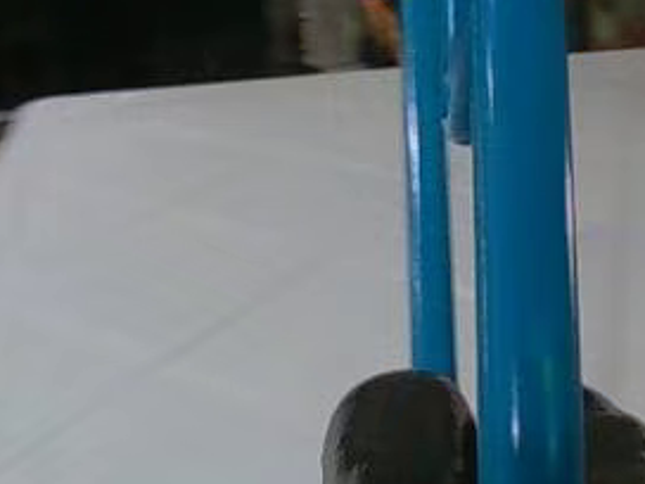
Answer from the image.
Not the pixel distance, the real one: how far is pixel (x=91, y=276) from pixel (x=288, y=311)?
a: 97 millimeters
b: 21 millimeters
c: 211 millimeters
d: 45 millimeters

a

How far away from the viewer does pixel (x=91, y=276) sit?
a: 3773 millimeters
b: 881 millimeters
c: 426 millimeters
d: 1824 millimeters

c

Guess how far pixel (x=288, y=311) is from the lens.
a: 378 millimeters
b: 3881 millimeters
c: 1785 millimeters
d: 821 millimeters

a

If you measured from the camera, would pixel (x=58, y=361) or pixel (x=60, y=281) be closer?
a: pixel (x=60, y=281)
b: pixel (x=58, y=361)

b

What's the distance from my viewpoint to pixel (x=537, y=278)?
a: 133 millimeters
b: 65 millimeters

b

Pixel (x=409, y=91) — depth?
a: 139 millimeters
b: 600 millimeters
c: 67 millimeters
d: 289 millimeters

a

